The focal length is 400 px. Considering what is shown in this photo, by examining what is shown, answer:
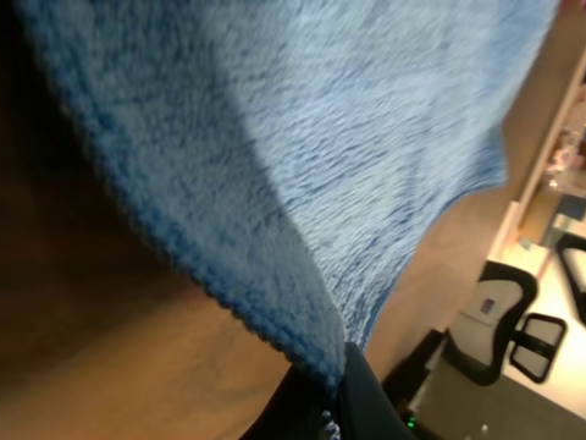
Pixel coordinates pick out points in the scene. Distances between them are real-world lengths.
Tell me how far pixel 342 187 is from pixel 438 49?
74 mm

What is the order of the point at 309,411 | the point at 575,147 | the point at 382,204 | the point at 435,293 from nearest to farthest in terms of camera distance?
the point at 309,411, the point at 382,204, the point at 435,293, the point at 575,147

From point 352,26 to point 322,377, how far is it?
0.09 m

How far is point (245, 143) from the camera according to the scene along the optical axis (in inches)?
3.85

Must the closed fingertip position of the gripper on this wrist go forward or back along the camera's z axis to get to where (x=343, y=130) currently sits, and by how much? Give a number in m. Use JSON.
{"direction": "forward", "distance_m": 0.034}

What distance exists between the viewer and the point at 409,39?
0.455 feet

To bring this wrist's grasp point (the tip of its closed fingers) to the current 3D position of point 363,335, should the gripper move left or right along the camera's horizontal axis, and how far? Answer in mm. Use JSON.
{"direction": "right", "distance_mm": 29}

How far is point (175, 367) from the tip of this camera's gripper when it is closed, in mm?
43

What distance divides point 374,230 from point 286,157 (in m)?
0.08

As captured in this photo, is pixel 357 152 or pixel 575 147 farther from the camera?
pixel 575 147

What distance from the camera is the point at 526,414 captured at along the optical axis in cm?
218.4

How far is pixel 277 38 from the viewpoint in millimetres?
92

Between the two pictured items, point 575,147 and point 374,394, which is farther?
point 575,147

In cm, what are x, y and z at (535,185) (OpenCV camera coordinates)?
(68.7, -9.9, 106.5)

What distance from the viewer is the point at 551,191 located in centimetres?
114.0

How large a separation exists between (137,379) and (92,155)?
0.06 meters

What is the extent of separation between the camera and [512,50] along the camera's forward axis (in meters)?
0.22

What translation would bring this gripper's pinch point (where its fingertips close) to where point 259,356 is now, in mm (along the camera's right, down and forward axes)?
(-19, 17, 54)

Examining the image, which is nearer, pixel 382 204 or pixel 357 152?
pixel 357 152

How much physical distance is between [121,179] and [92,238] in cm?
1.3

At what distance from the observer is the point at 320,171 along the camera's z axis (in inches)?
5.05

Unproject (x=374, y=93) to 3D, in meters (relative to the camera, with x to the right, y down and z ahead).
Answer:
(0.028, -0.044, 0.135)

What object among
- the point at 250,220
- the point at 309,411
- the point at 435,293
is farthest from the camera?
the point at 435,293

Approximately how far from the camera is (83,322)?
0.08 m

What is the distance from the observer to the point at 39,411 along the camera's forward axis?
8.2 cm

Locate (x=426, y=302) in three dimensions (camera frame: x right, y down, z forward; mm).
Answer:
(138, 85, 398)

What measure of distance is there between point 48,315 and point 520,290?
1858 millimetres
